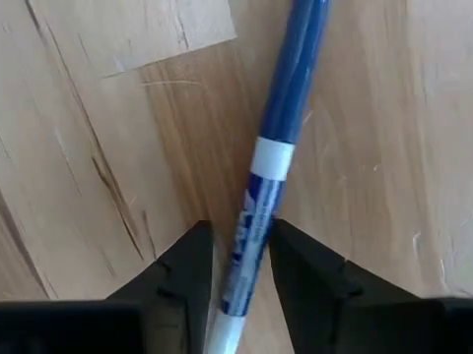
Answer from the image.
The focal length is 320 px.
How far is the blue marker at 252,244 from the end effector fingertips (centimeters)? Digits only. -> 1.4
